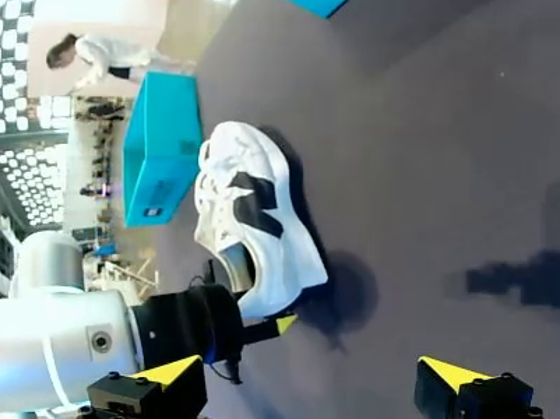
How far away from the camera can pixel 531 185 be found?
0.577 ft

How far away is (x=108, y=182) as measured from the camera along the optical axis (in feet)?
20.73

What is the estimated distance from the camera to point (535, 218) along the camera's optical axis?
17.3 centimetres

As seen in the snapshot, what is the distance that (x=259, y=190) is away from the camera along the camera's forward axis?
0.35 meters

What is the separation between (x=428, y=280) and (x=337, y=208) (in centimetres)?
13.9

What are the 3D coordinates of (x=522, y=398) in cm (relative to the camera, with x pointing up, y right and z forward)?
(-5.0, 6.7, 4.7)

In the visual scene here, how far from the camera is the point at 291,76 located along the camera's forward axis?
1.378ft

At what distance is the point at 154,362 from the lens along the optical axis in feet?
0.69

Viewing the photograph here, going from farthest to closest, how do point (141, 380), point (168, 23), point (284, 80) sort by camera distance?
point (168, 23), point (284, 80), point (141, 380)

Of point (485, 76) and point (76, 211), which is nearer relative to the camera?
point (485, 76)

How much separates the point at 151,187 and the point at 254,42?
409mm

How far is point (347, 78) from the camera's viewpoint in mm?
336

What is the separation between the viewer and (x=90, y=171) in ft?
19.87

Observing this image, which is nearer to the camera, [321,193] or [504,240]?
[504,240]

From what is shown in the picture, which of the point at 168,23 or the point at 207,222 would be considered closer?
the point at 207,222

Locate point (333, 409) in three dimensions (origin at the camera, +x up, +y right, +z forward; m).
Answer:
(-0.285, 0.071, 0.345)

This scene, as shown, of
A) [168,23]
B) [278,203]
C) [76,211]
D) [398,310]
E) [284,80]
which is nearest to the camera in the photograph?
[398,310]

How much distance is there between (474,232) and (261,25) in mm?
513

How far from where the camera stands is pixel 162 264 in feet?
3.23

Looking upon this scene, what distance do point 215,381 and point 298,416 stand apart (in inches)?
13.98

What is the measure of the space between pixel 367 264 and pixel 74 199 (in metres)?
7.57

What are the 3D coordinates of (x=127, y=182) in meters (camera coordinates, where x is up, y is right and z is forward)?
(0.104, -0.499, 0.874)

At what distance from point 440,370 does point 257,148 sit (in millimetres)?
345
